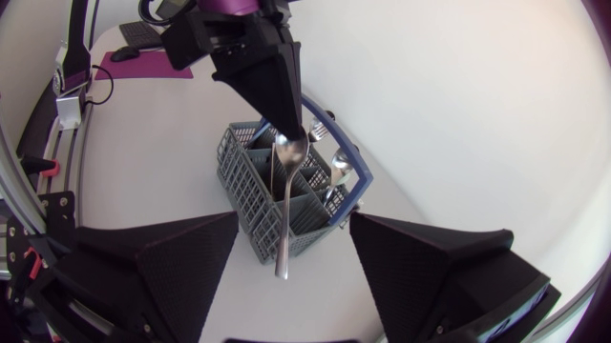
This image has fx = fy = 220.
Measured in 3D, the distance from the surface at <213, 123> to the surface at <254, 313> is 17.3 in.
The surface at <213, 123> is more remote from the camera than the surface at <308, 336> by 10.5 in.
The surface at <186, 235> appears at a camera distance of 2.5 in.
